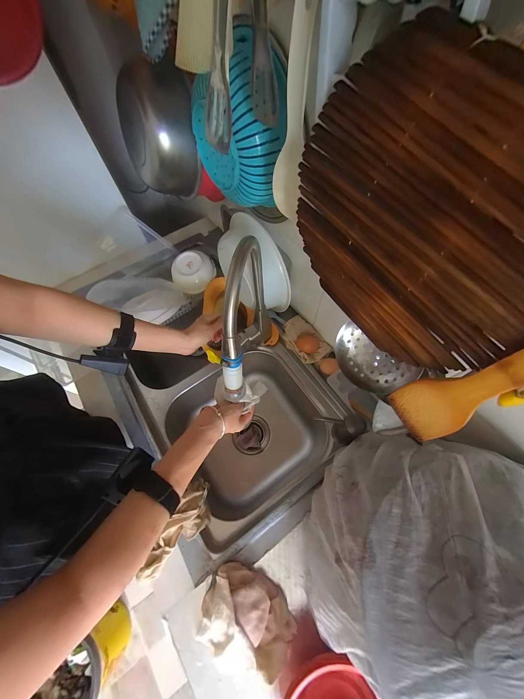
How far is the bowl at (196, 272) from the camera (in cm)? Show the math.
Opposite edges: (171, 272), (216, 272)
Physical size ≈ 13.9 cm
Size in the image = 216 − 171 = 45 px
Focal length ≈ 250 px
Depth = focal length × physical size ÷ size in the image = 250 × 13.9 ÷ 45 = 77.2 cm
